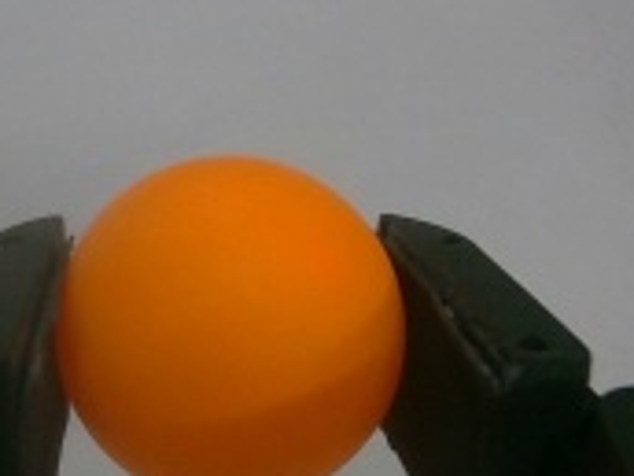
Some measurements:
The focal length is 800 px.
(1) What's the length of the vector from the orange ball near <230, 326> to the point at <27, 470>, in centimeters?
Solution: ~2.6 centimeters
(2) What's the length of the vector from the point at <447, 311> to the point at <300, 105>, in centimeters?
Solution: ~20.6 centimeters
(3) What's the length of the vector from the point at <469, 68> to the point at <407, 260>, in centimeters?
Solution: ~25.4 centimeters
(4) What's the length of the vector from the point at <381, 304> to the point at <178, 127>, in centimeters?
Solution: ~18.0 centimeters
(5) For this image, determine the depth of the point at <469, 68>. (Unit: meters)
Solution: ~0.323 meters
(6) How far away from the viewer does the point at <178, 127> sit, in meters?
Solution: ~0.245 meters
